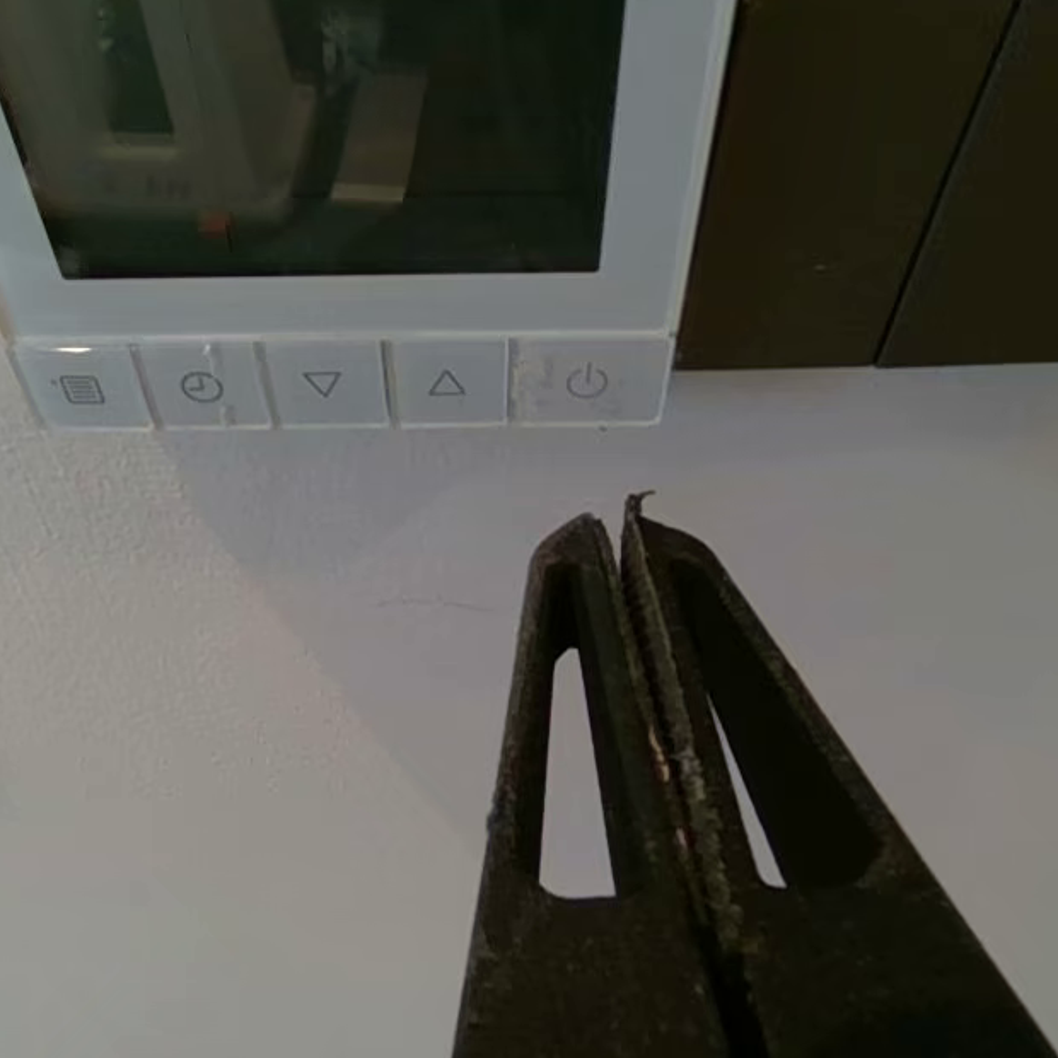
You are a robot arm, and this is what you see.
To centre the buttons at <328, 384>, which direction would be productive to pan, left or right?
left
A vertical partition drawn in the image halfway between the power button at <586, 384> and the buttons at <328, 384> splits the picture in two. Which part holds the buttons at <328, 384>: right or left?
left
